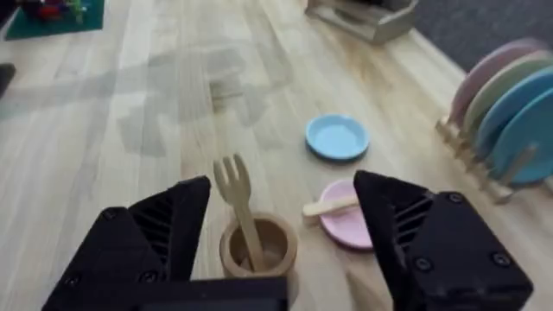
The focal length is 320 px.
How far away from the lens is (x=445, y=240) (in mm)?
117

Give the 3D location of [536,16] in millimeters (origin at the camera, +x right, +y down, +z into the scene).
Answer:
(2171, -1140, 2678)

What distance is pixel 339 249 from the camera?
0.979ft

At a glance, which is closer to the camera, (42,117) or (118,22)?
(42,117)

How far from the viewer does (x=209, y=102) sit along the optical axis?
0.445 metres

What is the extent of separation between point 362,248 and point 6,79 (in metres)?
0.539

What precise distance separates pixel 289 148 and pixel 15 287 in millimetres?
289

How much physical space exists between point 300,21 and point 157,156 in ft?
1.360

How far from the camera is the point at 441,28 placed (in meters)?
2.669

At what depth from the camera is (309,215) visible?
0.303 metres

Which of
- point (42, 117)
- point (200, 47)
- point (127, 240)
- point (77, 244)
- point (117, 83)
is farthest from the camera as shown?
point (200, 47)

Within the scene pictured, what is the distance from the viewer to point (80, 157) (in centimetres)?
36.9

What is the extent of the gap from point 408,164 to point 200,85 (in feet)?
1.014

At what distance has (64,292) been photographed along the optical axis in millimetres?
101

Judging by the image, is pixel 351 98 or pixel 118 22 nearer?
pixel 351 98

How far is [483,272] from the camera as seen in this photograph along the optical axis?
0.339ft

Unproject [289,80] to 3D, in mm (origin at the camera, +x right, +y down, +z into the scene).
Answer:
(15, -108, 487)

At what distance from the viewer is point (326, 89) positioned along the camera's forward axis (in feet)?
1.553

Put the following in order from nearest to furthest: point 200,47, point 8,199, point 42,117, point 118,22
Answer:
point 8,199 → point 42,117 → point 200,47 → point 118,22

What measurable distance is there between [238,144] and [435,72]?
0.351 metres

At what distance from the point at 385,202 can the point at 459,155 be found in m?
0.288

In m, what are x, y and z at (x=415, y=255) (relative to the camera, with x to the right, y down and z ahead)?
(0.048, 0.037, 0.112)
